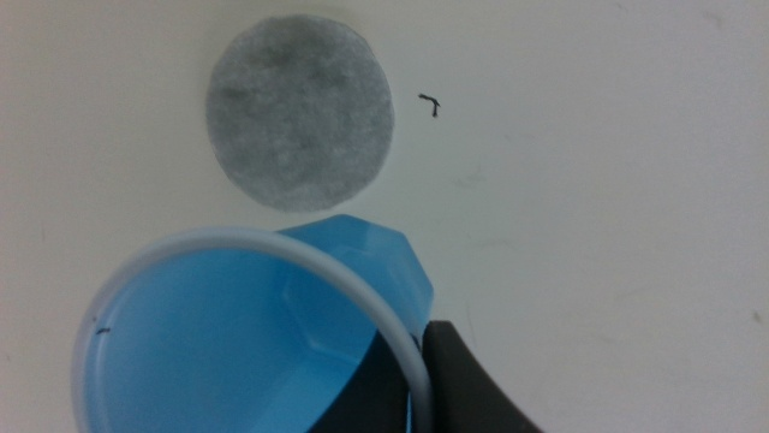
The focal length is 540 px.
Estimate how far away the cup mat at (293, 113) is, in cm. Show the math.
Physical size: about 8.6 cm
Endpoints: (206, 113), (393, 113)
Size in pixels = 393 - 206 = 187 px
Distance = focal length * physical size / size in pixels = 540 * 8.6 / 187 = 24.8 cm
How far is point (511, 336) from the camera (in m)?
0.254
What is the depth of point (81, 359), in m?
0.264
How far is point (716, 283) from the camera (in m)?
0.245
